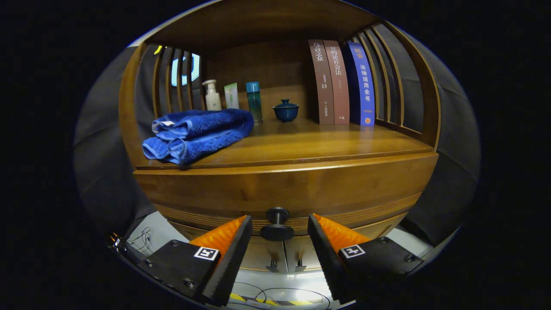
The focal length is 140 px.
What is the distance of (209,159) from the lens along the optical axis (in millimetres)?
161

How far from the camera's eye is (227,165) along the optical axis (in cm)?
14.7

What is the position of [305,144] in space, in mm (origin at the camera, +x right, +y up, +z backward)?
(36, 26, -183)

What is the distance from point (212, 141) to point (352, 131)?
23.7 centimetres

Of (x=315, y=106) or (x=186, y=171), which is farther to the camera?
(x=315, y=106)

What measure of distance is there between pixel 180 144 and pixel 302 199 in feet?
0.530

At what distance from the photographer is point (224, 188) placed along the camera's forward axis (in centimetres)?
14.4

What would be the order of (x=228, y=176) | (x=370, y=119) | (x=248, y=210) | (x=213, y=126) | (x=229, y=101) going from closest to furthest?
(x=228, y=176), (x=248, y=210), (x=213, y=126), (x=370, y=119), (x=229, y=101)

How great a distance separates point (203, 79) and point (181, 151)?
432 mm

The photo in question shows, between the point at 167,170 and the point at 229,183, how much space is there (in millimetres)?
107

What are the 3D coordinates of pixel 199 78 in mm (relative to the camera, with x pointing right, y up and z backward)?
(-277, 332, -353)

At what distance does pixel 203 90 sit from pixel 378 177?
54.5cm

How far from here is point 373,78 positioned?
23.7 cm

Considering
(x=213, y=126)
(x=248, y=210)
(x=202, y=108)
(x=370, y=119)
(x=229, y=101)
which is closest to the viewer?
(x=248, y=210)

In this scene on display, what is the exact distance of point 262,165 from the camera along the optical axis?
0.143 m

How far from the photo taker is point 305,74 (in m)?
0.375

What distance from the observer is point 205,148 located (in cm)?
16.8

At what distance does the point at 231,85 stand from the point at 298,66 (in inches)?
9.09

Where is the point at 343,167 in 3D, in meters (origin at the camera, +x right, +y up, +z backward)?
(0.063, -0.007, -0.127)

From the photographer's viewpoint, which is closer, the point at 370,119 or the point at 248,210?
the point at 248,210

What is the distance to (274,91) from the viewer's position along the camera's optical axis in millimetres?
411

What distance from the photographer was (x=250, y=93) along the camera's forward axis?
338 millimetres

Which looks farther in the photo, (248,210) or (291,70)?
(291,70)
